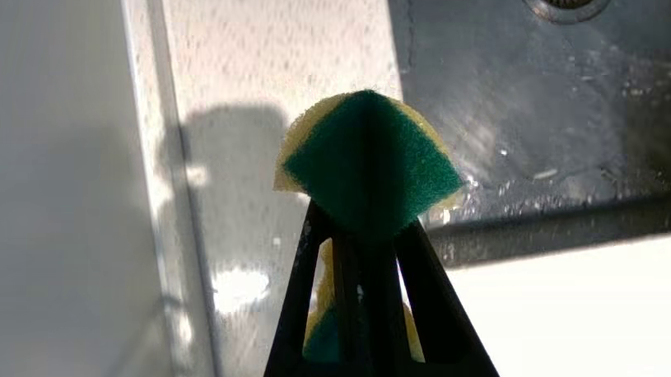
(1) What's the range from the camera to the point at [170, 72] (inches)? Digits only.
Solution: 14.5
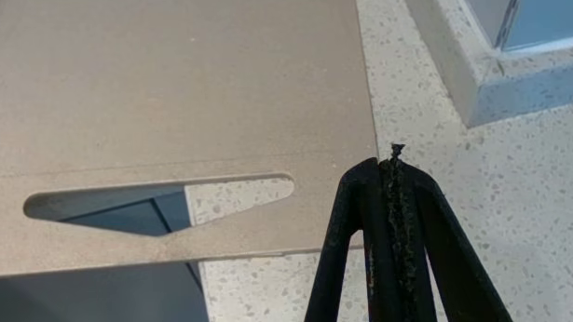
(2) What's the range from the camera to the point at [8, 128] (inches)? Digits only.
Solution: 14.6
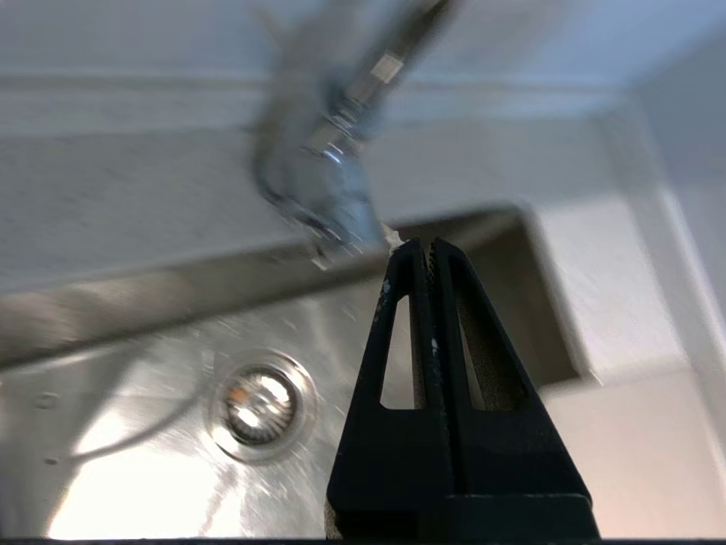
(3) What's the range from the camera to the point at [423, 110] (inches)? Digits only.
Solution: 18.1
